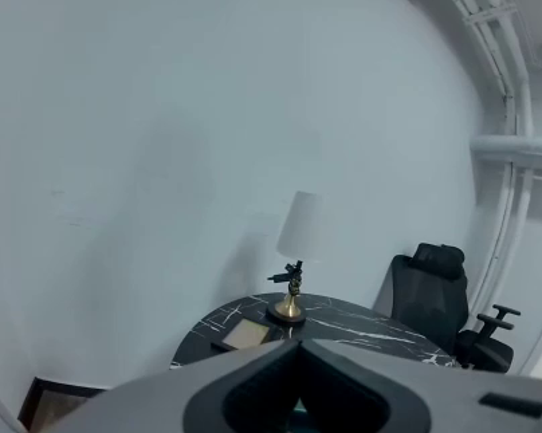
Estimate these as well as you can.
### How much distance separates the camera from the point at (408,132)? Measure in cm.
103.4 cm

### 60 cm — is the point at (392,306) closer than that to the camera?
no

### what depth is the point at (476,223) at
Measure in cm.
155.5 cm

